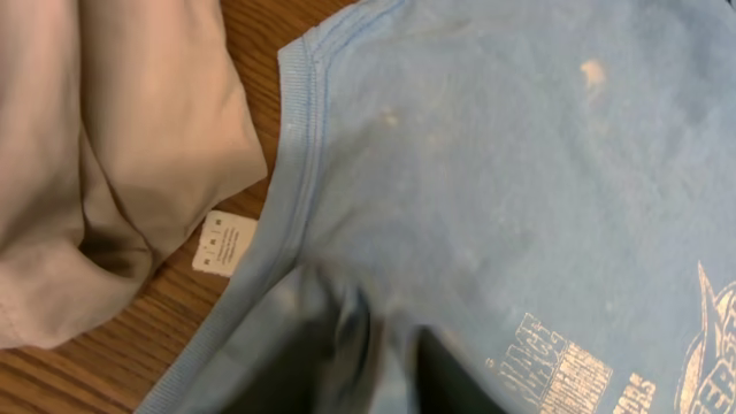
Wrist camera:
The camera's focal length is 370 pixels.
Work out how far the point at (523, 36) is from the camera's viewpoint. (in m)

0.192 metres

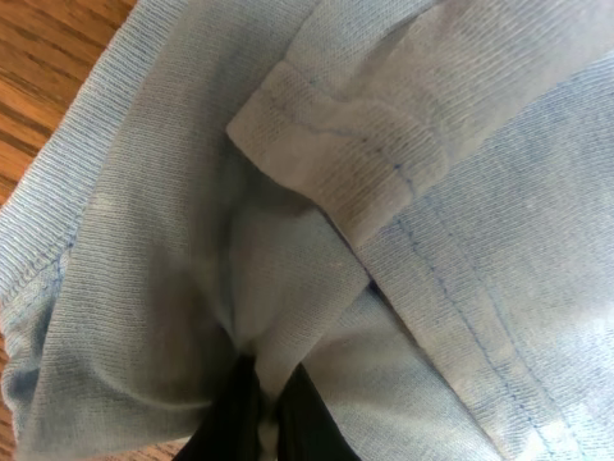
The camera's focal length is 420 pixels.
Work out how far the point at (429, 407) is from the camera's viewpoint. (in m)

0.103 metres

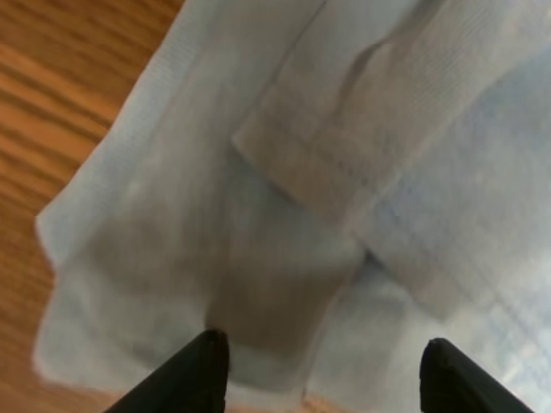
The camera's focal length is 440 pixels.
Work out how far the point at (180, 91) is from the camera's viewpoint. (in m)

0.117 metres

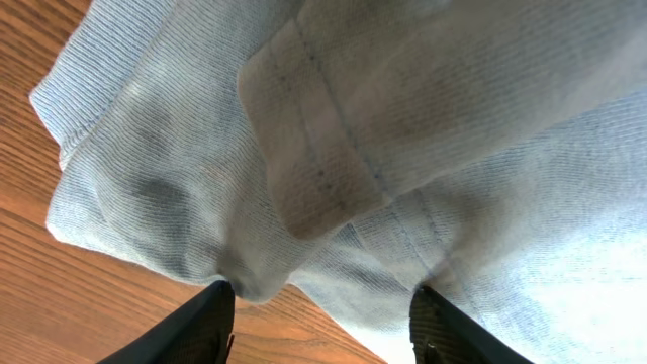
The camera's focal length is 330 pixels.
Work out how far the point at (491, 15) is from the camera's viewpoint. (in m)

0.064 metres

